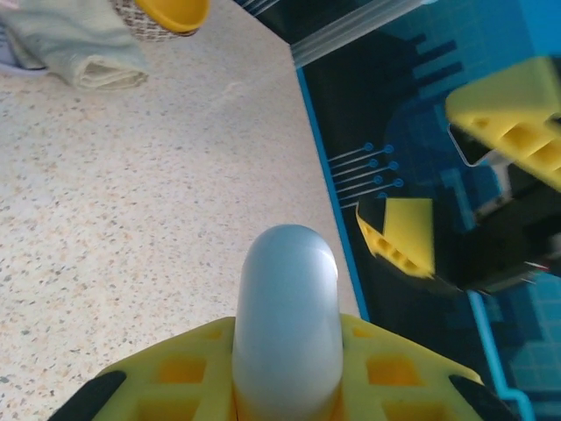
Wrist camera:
(1) Distance of pixel (430, 327) from the lens?
Solution: 68.3 centimeters
(2) Tell me the distance between the camera and pixel (422, 102).
Solution: 67.1 centimeters
(3) What is the depth value of pixel (94, 210)?
Solution: 26.8 centimeters
(4) What's the camera's distance to pixel (17, 83)?
Solution: 24.3 centimeters
(5) Under 200 centimeters from the camera, pixel (408, 154)? Write 1 for yes and 0 for no.
Solution: 1
(6) Can you tell if pixel (36, 304) is closer to the camera than pixel (163, 186)? Write 1 for yes and 0 for no.
Solution: 1
